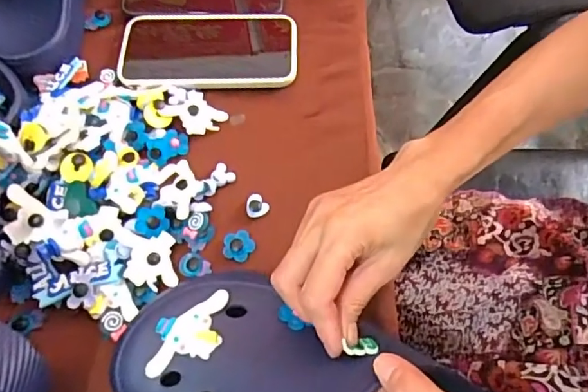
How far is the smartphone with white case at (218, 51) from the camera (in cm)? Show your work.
Opposite edges: (119, 54), (297, 51)
Physical size ≈ 17.3 cm
Size in pixels = √((297 − 119)² + (54 − 51)²) = 178 px
Focal length ≈ 500 px
Depth = focal length × physical size / size in pixels = 500 × 17.3 / 178 = 48.6 cm
